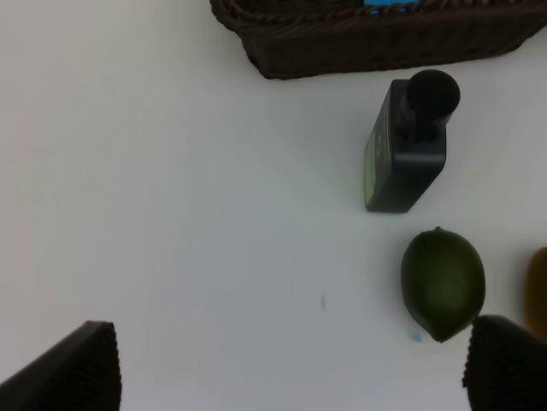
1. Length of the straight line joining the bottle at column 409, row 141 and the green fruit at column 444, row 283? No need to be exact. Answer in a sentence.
The Euclidean distance from the bottle at column 409, row 141 to the green fruit at column 444, row 283 measures 10 centimeters.
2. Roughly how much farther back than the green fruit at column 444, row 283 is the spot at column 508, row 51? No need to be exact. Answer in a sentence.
With the green fruit at column 444, row 283 set to zero depth, the spot at column 508, row 51 sits at 11 centimeters.
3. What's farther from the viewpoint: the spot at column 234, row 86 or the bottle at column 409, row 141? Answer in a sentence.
Between the spot at column 234, row 86 and the bottle at column 409, row 141, the greater distance from the camera belongs to the spot at column 234, row 86.
